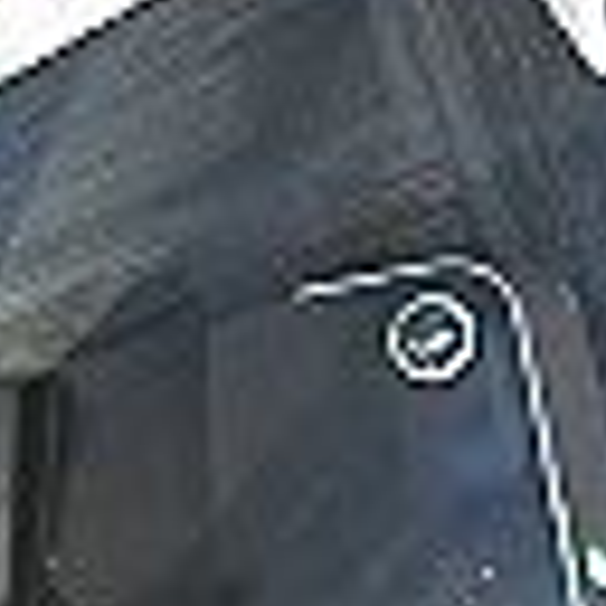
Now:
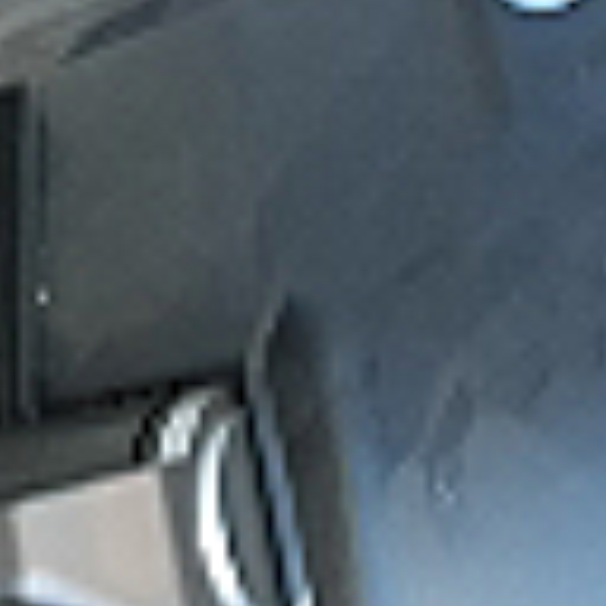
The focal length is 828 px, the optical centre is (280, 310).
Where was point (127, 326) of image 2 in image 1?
[113, 596]
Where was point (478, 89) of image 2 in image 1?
[379, 443]
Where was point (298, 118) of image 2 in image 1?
[248, 446]
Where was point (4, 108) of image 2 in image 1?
[38, 393]
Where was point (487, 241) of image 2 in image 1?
[381, 569]
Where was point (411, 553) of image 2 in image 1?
out of view
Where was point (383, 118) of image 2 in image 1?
[310, 456]
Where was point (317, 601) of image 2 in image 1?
out of view
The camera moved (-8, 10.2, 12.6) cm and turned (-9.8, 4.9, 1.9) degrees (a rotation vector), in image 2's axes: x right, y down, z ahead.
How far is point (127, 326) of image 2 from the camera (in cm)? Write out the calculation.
Match in image 1: (113, 596)
Lens distortion: small
With the camera's turn undone = (113, 596) rotated by (9.8, -4.9, -1.9) degrees = (54, 455)
Disparity in y = 455 − 326 = 129 px
Pixels from centre = 455 − 310 = 145 px
Depth = (focal length × move down − pixels from centre × move ahead) / disparity = (828 × 10.2 − 145 × 12.6) / 129 = (8445.6 − 1827) / 129 = 6618.6 / 129 = 51.3 cm
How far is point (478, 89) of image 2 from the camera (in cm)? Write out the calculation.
Match in image 1: (379, 443)
Lens distortion: small
With the camera's turn undone = (379, 443) rotated by (9.8, -4.9, -1.9) degrees = (309, 298)
Disparity in y = 298 − 89 = 209 px
Pixels from centre = 298 − 310 = -12 px
Depth = (focal length × move down − pixels from centre × move ahead) / disparity = (828 × 10.2 − (-12) × 12.6) / 209 = (8445.6 − (-151.2)) / 209 = 8596.8 / 209 = 41.1 cm
